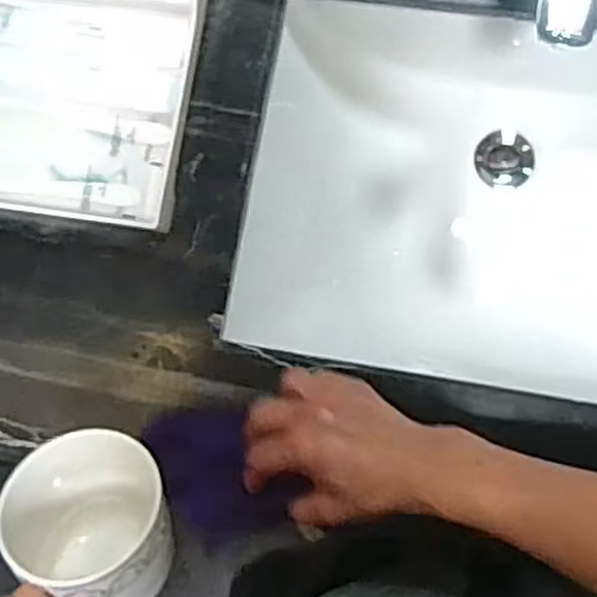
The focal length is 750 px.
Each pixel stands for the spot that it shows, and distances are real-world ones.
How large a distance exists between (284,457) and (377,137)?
0.337 metres

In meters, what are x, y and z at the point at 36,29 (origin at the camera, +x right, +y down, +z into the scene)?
(-0.207, -0.213, 0.582)

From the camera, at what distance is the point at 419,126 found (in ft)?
2.295

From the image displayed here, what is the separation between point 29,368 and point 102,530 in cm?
18.9

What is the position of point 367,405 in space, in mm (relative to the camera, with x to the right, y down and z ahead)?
(46, 69, 503)

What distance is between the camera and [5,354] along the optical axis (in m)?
0.605

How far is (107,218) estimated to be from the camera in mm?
584

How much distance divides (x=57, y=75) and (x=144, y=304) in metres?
0.192

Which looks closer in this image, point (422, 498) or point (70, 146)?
point (422, 498)

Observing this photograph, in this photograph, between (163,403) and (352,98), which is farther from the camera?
(352,98)

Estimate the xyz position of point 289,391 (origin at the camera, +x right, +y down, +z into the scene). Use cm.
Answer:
(-0.5, 6.3, 52.7)

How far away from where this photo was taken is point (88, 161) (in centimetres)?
58.3

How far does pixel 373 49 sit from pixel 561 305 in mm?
300

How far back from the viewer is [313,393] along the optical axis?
51.9 cm

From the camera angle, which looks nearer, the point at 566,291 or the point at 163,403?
the point at 163,403

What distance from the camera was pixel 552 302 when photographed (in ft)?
2.315

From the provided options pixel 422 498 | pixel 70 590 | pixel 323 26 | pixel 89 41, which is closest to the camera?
pixel 70 590

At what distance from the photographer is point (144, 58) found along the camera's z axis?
1.863 ft

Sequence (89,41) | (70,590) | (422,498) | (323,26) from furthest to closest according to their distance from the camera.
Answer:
(323,26) > (89,41) > (422,498) > (70,590)

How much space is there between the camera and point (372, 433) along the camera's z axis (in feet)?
1.580

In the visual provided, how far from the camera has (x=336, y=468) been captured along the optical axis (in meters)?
0.472

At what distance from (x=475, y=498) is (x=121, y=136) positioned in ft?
1.203

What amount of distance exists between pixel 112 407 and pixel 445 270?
327 mm
